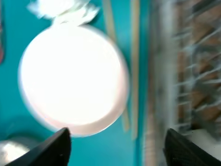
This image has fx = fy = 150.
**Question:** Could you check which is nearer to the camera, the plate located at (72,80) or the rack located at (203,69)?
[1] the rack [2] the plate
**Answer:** 1

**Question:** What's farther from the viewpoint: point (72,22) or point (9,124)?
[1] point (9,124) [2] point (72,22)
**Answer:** 1

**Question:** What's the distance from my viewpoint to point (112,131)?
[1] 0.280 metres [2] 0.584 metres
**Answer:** 1

